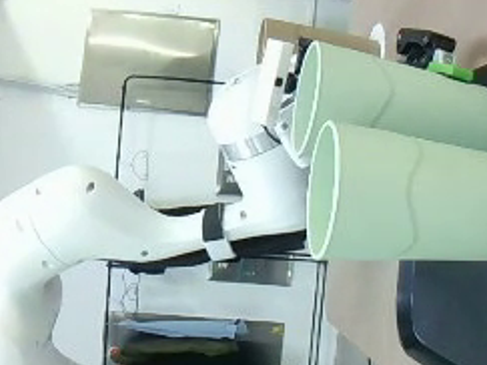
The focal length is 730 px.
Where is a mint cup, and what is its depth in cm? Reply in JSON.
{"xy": [391, 197], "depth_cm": 41.6}
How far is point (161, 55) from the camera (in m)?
4.21
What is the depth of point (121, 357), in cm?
394.9
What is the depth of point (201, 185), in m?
4.27
